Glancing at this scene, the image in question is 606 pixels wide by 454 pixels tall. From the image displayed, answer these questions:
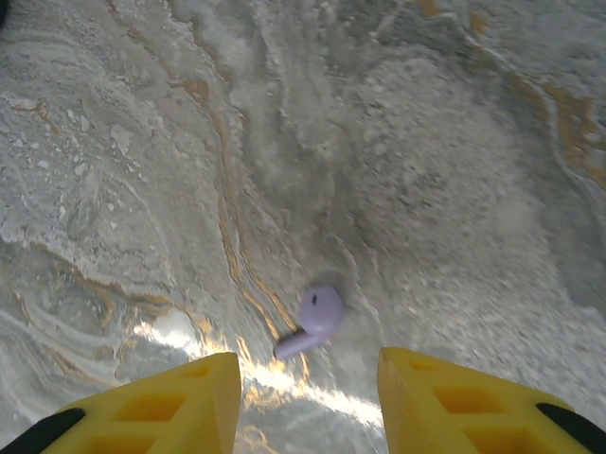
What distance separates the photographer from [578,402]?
123 millimetres

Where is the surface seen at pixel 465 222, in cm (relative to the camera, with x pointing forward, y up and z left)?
(12.0, 0.2, -5.3)

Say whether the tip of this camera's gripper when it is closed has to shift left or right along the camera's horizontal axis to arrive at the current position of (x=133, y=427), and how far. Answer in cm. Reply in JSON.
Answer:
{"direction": "left", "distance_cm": 2.8}

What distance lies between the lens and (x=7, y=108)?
5.50 inches

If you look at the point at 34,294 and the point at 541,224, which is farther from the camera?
the point at 34,294

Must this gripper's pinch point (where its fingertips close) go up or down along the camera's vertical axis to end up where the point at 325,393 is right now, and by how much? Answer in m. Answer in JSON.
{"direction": "down", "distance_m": 0.027}

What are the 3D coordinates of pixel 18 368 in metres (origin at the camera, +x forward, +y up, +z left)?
(0.157, -0.060, 0.122)

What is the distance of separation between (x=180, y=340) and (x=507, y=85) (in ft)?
0.474

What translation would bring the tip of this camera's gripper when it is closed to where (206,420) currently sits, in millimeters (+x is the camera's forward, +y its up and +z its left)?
(-27, 1, 19)

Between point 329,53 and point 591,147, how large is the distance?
0.086 meters

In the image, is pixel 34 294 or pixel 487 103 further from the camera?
pixel 34 294

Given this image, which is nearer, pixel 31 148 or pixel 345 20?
pixel 345 20

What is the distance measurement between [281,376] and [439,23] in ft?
0.433

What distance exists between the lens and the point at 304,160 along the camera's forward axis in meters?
0.125

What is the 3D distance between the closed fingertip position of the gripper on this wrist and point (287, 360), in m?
0.047

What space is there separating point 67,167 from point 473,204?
147 millimetres

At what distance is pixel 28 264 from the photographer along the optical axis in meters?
0.148

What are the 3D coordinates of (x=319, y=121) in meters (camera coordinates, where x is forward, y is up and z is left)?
(0.123, 0.035, -0.005)

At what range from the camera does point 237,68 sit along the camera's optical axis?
0.408 feet

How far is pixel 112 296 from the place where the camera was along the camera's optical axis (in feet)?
0.475

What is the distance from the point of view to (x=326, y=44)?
4.68 inches

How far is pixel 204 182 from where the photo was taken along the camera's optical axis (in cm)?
13.2

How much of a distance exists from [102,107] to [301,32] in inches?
3.01

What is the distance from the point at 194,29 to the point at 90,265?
0.096m

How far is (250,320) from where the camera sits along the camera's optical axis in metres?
0.137
